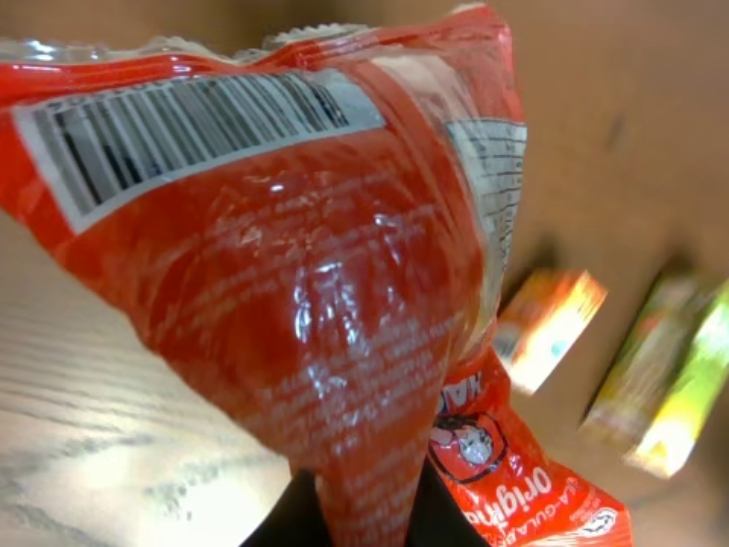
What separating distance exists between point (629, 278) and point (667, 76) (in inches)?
6.29

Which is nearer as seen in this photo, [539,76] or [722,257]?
[539,76]

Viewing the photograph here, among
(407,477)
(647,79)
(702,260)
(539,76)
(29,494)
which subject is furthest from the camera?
(702,260)

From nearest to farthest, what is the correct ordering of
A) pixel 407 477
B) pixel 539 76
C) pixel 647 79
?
1. pixel 407 477
2. pixel 539 76
3. pixel 647 79

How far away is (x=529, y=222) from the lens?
0.351 metres

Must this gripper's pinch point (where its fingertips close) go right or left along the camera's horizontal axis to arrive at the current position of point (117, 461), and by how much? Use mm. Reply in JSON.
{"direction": "left", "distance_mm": 139}

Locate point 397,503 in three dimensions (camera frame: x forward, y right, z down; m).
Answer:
(0.063, 0.004, 0.030)

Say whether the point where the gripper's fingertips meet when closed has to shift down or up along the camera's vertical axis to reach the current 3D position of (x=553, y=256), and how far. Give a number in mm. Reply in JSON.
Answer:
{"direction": "up", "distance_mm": 46}

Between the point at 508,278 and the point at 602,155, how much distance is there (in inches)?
4.73

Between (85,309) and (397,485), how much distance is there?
257mm

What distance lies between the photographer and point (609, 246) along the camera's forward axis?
1.224 ft

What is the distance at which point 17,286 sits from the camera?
259 millimetres

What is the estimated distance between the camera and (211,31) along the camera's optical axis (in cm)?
28.1

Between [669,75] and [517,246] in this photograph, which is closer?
[517,246]

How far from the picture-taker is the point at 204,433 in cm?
29.2

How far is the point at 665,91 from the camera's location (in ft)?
1.250

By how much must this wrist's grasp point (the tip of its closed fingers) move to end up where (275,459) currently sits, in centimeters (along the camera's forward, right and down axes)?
(21.0, -5.3, 8.2)

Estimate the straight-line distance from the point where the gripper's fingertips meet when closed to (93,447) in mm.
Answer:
242

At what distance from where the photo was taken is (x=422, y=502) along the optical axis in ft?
0.208

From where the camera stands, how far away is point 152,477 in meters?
0.284

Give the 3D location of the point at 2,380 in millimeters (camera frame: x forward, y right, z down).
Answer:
(259, -193, 57)

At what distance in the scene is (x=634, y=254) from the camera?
1.248ft

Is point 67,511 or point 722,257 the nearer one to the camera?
point 67,511

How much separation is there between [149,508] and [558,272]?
290 mm

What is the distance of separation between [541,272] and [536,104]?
0.119 metres

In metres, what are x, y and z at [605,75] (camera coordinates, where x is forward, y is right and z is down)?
(0.363, 0.178, -0.147)

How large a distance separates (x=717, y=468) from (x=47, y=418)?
0.508 m
